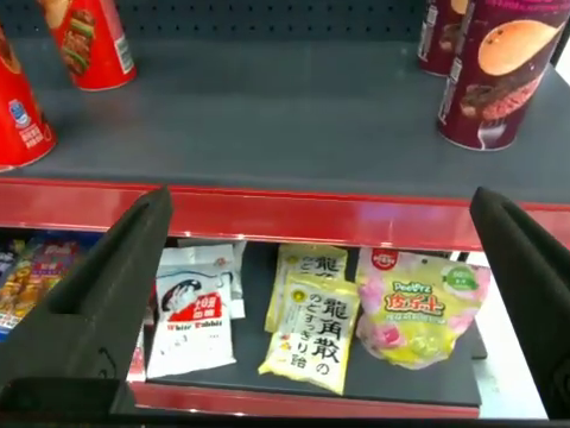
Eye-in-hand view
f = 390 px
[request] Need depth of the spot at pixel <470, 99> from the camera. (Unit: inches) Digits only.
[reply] 11.9
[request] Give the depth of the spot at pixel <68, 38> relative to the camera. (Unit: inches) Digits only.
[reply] 15.0
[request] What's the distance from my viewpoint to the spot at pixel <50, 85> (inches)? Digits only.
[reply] 17.3
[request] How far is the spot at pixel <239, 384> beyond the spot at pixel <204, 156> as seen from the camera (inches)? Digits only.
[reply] 11.6
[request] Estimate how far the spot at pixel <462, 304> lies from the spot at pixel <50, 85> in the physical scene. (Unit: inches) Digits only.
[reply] 23.2
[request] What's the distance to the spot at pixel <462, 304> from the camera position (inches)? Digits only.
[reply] 21.4
